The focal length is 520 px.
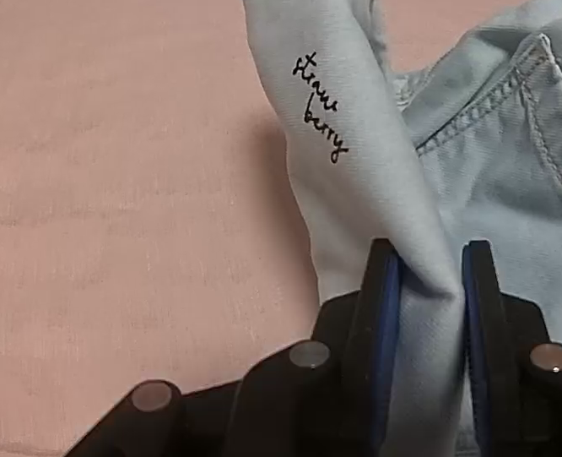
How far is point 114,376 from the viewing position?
0.614 ft

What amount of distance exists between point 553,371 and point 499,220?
0.263ft

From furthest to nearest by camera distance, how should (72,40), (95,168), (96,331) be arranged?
(72,40)
(95,168)
(96,331)

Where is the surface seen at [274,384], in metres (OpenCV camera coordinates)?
(-0.002, 0.024, 0.077)

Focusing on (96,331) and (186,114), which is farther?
(186,114)

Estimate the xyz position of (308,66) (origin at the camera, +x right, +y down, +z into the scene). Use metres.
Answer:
(0.006, -0.041, 0.130)

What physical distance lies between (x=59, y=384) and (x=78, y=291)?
1.59 inches

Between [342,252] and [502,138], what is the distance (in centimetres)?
6.2

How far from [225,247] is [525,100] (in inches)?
5.14

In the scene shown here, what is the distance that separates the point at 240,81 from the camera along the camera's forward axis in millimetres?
272

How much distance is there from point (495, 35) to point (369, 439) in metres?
0.146

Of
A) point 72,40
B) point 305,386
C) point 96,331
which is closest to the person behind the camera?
point 305,386

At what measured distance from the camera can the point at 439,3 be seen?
30.9 centimetres

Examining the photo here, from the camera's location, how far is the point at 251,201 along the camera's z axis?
229mm

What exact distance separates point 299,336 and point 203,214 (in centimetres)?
6.8

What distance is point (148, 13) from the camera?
30.9cm

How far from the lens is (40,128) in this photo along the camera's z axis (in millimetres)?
258

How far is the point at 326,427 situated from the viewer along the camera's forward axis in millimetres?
73

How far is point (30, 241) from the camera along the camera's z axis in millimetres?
221

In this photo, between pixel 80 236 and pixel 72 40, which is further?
pixel 72 40

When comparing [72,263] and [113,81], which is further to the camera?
[113,81]

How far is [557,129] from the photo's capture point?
13.7 cm

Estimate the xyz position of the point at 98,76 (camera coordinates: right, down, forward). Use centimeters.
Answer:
(-10.9, -7.9, 27.8)
